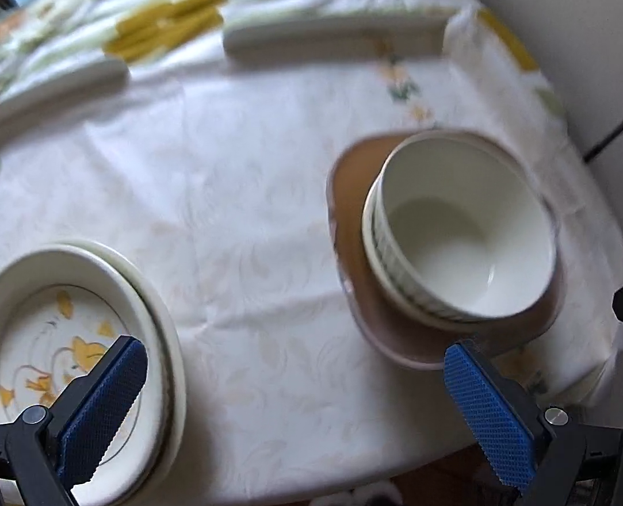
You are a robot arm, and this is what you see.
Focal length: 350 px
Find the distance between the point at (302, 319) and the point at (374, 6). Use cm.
roughly 78.3 cm
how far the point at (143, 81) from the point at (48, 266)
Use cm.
roughly 22.4 cm
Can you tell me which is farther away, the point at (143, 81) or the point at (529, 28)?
the point at (529, 28)
